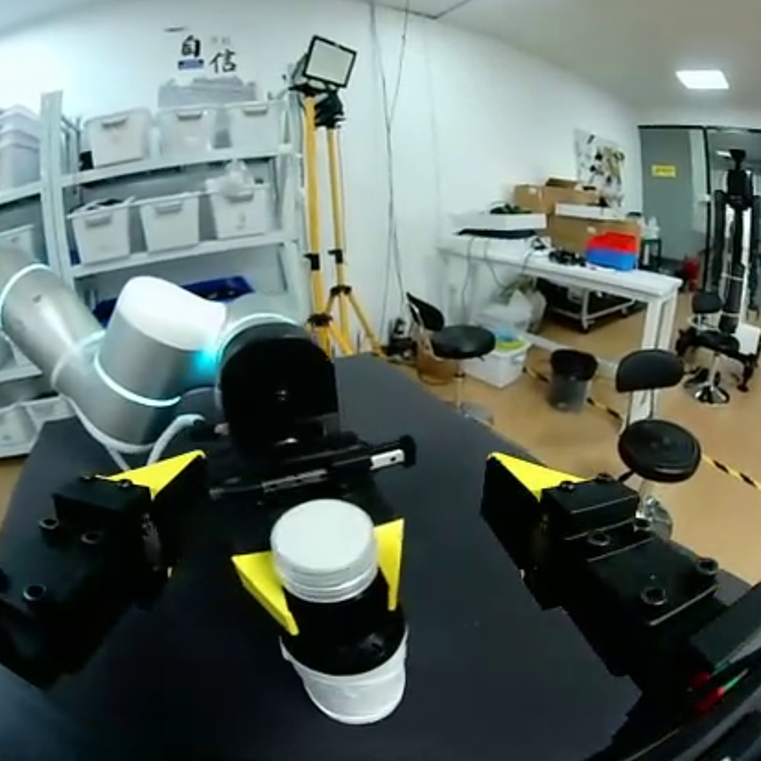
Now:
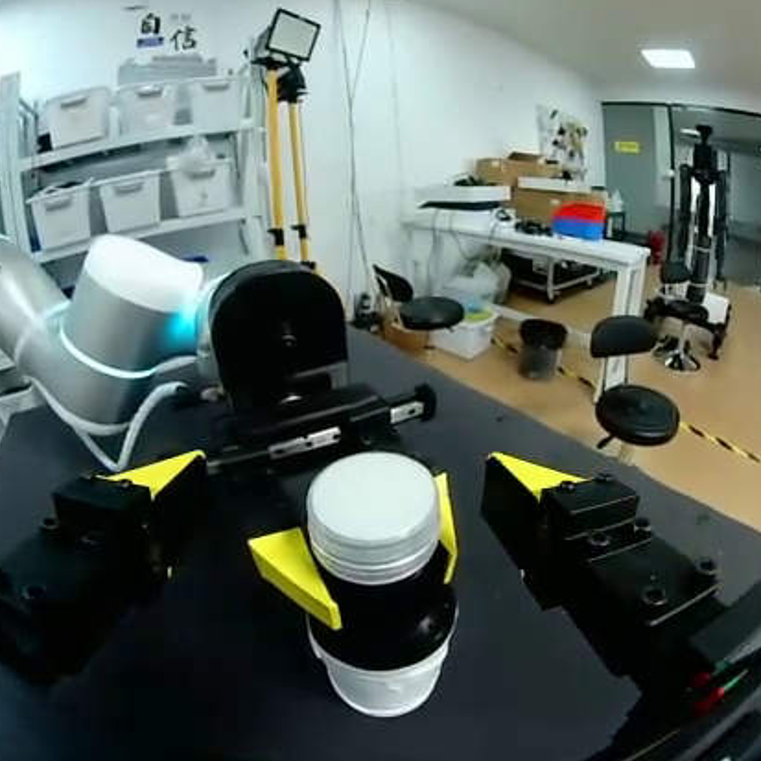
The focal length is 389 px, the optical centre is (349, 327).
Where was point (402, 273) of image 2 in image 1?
[436, 300]
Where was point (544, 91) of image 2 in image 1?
[582, 114]
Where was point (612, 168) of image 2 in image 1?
[649, 193]
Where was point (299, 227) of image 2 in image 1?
[336, 252]
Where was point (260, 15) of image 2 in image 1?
[298, 41]
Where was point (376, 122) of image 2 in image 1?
[414, 148]
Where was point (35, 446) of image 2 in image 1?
[71, 457]
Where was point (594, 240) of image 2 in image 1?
[626, 270]
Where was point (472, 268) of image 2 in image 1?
[508, 295]
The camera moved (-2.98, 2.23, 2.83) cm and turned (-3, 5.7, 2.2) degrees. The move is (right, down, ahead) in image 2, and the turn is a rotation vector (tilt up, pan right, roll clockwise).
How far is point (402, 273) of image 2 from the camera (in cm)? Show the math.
Same point in image 1: (436, 300)
Lens distortion: small
Corrected for the turn = (436, 300) rotated by (3, -5.7, -2.2) degrees = (395, 278)
Shift in x = 395 - 402 = -7 px, too small to triangulate
Depth by eye: about 286.6 cm
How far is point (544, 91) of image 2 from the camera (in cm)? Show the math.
Same point in image 1: (582, 114)
Lens distortion: too large to triangulate
Depth by eye: about 322.7 cm
